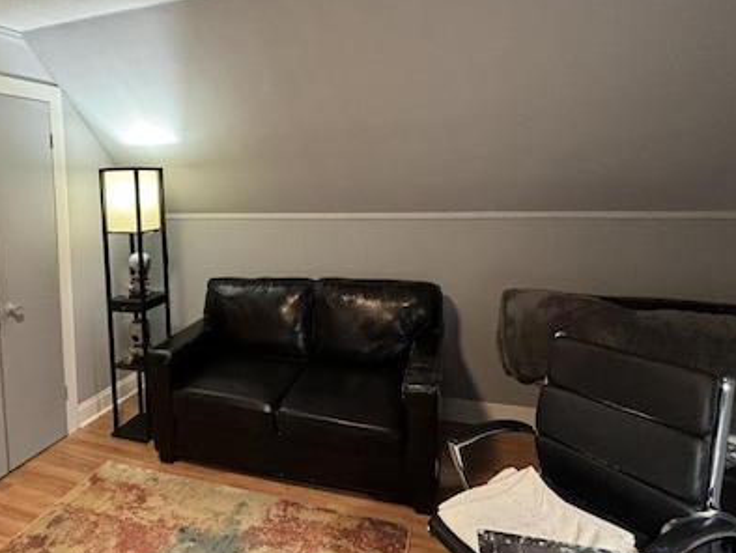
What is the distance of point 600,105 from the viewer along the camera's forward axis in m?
2.47

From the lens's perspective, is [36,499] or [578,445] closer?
[578,445]

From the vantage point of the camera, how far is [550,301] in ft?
8.94

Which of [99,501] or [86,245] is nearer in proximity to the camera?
[99,501]

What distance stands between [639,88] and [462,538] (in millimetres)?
1962

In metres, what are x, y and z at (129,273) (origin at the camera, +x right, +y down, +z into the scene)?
(-1.64, -0.02, 3.24)

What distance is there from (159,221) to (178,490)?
5.16ft

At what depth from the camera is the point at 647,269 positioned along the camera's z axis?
125 inches

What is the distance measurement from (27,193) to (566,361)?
274 cm

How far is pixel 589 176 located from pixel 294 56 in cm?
169

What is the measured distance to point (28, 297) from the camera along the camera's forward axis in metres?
2.61

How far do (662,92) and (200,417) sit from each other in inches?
106

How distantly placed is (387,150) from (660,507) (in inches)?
74.7

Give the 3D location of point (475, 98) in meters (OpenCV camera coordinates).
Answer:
(0.50, -0.87, 2.48)

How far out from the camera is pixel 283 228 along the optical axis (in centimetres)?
347

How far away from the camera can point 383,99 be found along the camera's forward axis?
2.52 metres

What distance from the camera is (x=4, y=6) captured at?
1981 millimetres

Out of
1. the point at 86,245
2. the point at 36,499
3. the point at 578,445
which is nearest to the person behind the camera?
the point at 578,445

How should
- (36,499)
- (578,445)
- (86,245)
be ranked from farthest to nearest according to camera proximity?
(86,245), (36,499), (578,445)

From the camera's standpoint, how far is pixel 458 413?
356 centimetres

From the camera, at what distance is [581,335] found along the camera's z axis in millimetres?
2528

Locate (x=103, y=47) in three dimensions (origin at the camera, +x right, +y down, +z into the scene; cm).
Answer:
(-140, -122, 237)

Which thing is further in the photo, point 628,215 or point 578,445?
point 628,215
